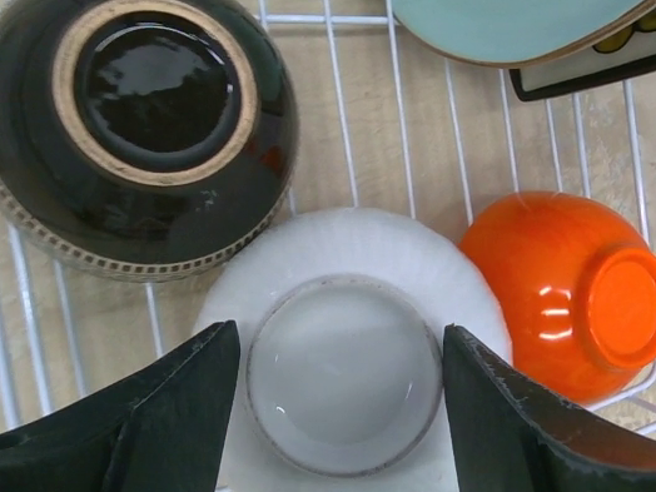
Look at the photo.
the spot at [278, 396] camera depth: 14.6 cm
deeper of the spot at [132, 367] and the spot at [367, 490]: the spot at [132, 367]
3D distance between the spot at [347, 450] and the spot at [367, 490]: 1.2 cm
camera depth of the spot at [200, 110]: 15.6 cm
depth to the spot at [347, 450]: 14.5 cm
